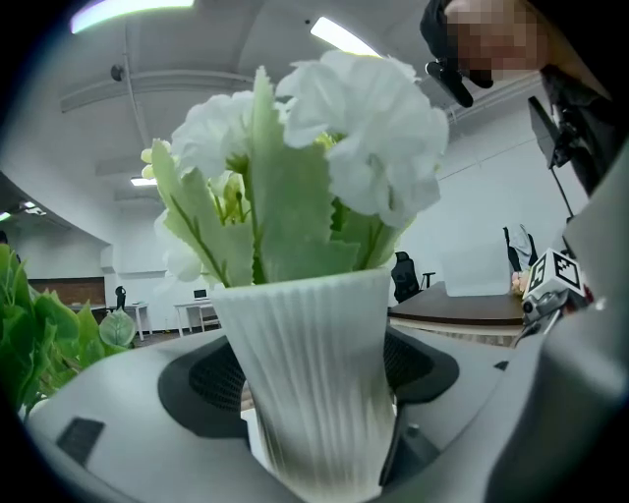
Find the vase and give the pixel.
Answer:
[314,382]

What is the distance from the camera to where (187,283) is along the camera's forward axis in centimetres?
283.1

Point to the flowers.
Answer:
[363, 129]

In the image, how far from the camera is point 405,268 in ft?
7.657
